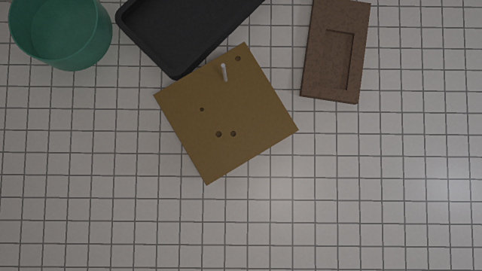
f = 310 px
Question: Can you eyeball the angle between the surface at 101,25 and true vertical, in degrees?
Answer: 0°

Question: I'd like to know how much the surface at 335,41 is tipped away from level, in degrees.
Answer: 0°

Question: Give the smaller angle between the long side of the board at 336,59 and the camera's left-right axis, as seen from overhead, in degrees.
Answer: 81°

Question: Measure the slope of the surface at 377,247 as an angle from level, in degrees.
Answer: 0°

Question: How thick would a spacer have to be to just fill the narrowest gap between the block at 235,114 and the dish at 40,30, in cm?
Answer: 12 centimeters

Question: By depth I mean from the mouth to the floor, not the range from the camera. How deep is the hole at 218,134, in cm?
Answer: 1 centimeter

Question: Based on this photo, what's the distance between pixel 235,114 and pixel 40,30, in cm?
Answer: 32 centimeters

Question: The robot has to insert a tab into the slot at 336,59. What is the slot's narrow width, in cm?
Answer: 4 centimeters

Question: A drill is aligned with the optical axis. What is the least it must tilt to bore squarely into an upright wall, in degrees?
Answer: 86°

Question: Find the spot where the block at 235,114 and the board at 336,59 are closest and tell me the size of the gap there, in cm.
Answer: 4 centimeters

